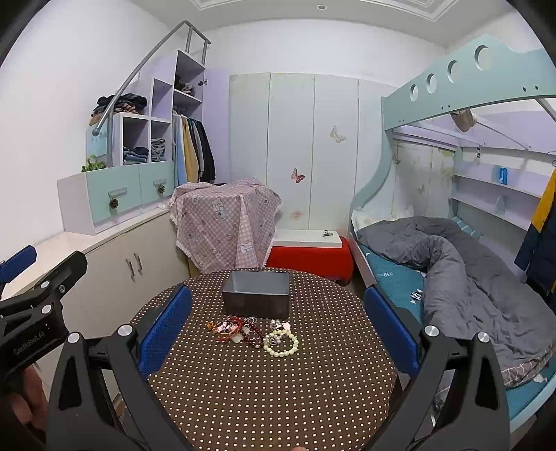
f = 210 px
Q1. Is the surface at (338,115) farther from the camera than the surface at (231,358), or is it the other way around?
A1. surface at (338,115)

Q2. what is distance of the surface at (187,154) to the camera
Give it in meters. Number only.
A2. 1.38

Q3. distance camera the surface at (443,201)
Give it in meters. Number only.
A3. 1.70

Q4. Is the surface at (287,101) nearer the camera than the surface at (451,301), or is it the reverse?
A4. surface at (451,301)

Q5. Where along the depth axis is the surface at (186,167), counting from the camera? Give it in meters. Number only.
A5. 1.39

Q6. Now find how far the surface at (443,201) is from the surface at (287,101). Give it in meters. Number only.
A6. 1.82

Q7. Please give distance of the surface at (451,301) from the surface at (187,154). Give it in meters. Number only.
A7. 1.75

